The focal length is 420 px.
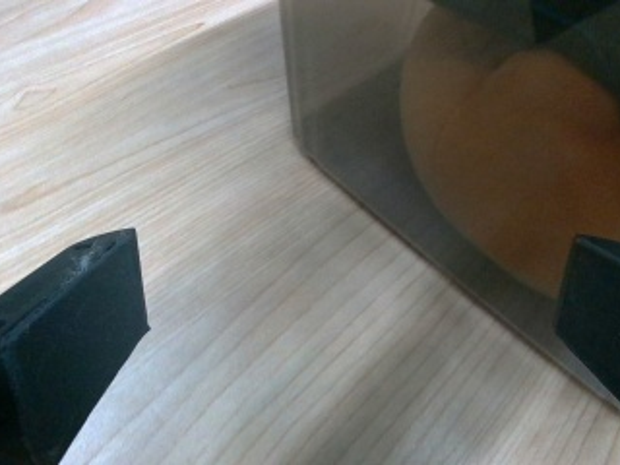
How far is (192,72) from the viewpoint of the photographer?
0.741 ft

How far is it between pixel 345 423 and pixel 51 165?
0.538ft

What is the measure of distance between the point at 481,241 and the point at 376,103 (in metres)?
0.056

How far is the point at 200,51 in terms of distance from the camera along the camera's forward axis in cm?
23.6

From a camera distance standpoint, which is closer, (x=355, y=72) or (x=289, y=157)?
(x=355, y=72)

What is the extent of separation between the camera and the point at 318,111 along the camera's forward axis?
6.57 inches

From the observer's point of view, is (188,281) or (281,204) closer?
(188,281)

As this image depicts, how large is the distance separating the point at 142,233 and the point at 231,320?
0.175 feet

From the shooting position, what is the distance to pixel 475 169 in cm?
10.6

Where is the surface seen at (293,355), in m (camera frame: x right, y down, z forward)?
(-0.006, 0.043, 0.146)

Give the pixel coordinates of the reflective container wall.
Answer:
[442,146]

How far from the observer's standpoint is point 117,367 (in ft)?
0.266

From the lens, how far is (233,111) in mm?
210

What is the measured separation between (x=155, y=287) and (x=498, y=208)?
12.0cm

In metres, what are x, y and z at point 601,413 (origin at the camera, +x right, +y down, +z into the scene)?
(0.098, 0.061, 0.140)

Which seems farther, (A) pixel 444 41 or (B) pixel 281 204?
(B) pixel 281 204

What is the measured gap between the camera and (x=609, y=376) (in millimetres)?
76

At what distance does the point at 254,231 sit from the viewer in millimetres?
172
